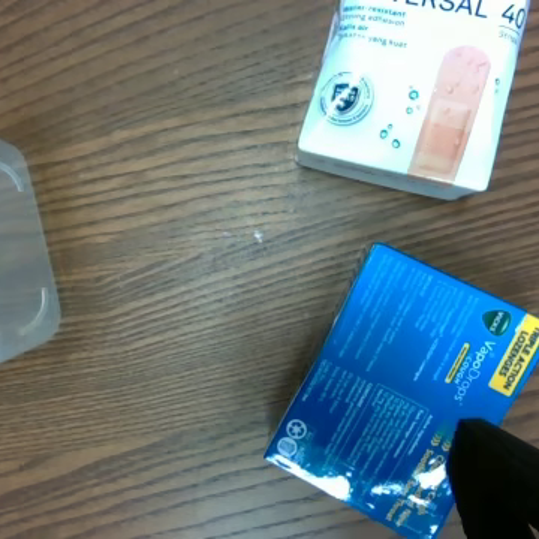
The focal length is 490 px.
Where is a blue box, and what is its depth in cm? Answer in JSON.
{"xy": [433, 349], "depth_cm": 20.6}
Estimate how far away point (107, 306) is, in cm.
26.2
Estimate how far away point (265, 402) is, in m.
0.249
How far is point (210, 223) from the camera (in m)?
0.251
